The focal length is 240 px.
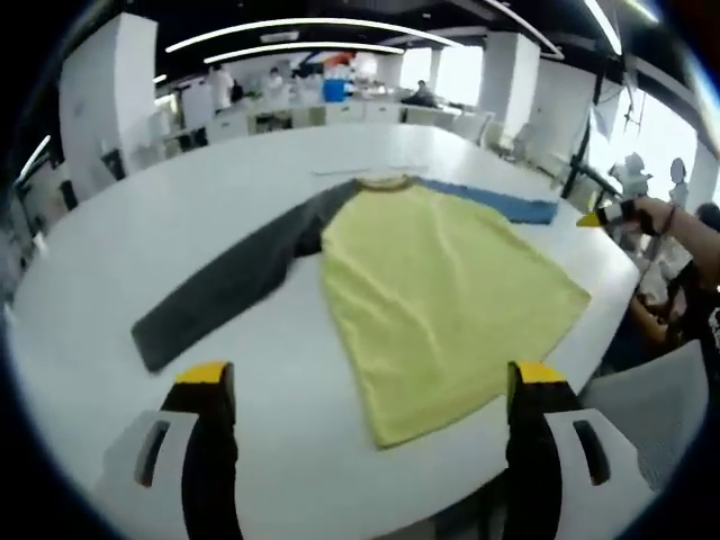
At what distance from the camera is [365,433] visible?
0.500 feet

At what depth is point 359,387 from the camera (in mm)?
182

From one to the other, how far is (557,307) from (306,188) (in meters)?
0.476

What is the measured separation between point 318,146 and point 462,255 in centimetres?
57.6

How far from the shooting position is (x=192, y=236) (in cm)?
31.7

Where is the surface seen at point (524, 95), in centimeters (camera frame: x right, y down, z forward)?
(278.9, -303.7, 276.8)

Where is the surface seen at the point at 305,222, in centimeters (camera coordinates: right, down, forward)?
(-9.4, -6.3, 34.0)

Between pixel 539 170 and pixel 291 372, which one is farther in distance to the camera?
pixel 539 170

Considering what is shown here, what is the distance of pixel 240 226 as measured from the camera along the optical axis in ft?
1.111

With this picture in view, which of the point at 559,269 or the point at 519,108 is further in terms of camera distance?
the point at 519,108

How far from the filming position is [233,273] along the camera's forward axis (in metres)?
0.262

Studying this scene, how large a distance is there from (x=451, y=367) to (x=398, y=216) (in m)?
0.247

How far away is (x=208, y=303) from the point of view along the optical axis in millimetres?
227

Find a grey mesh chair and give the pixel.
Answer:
(653,394)

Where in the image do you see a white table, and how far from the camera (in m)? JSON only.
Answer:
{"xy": [169, 225], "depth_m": 0.339}

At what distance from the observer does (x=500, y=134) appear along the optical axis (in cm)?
290.8

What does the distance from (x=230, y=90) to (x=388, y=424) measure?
4940 mm

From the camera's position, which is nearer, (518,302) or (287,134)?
(518,302)

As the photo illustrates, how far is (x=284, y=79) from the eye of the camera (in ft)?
13.251
